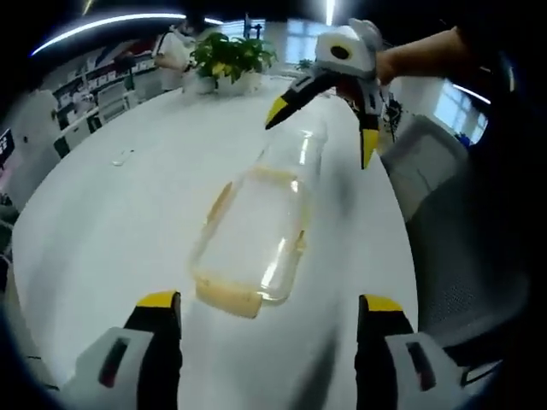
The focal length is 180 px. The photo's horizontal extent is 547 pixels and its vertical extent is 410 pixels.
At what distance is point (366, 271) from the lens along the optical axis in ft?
0.60

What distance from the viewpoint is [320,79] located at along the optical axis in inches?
7.64

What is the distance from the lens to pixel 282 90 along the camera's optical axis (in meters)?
0.83

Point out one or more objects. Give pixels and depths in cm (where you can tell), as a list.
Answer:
- potted plant [229, 58]: 52.2 cm
- counter [128, 222]: 19.8 cm
- clear plastic food container [254, 237]

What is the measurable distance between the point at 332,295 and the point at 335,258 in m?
0.05

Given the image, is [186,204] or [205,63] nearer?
[186,204]

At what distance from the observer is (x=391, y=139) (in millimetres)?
3015

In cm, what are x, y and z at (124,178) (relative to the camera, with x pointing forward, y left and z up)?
(26.0, 28.4, 6.3)

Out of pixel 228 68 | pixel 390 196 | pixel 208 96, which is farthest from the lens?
pixel 208 96

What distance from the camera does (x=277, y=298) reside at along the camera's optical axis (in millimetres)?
158

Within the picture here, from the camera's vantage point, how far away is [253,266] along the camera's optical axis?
7.02 inches

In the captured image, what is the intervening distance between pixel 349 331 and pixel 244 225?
16.8 centimetres

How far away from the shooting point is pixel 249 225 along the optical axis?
0.21 meters

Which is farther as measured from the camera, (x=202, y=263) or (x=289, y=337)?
(x=202, y=263)

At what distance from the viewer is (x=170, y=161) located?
0.30m

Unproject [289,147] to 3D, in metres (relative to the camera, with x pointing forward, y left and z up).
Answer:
(0.351, -0.037, 0.131)

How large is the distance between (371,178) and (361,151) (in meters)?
0.16

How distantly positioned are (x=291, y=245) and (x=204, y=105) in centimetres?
62.5
